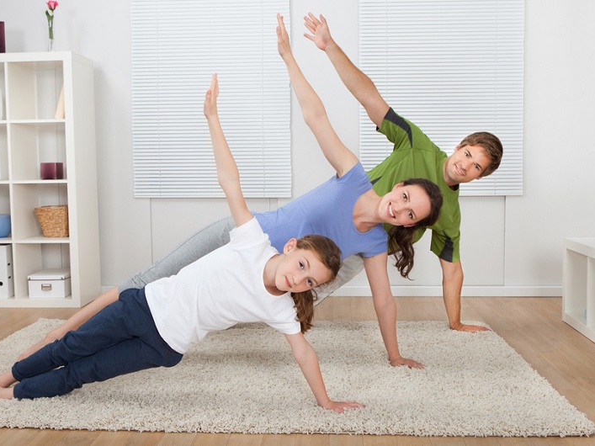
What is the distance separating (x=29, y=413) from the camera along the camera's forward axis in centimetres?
220

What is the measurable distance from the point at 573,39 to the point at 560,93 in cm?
34

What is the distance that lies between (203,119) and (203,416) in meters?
2.51

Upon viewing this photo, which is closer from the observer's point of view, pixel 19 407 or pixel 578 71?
pixel 19 407

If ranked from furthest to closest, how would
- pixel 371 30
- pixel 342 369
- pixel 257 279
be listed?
pixel 371 30, pixel 342 369, pixel 257 279

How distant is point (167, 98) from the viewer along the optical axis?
4308 millimetres

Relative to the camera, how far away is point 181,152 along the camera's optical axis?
14.2ft

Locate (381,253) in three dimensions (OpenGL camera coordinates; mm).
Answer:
(338, -123, -2669)

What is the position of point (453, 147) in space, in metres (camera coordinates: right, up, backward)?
(0.99, 0.48, -4.23)

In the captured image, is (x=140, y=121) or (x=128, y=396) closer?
(x=128, y=396)

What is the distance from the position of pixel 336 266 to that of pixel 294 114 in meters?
2.41

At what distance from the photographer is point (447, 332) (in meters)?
3.33

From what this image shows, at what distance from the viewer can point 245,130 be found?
429 cm

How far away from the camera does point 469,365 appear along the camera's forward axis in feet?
9.19

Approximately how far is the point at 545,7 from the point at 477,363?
2.51 meters

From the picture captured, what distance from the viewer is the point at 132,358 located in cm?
221

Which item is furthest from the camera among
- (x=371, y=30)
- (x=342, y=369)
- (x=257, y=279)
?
(x=371, y=30)

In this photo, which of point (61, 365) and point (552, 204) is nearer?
point (61, 365)

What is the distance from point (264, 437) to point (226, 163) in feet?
2.91

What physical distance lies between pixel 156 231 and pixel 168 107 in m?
0.83

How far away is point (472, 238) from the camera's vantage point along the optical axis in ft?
14.2

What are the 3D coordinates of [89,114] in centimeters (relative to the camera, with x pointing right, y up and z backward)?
(-134, 70, -420)

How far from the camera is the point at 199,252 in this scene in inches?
107
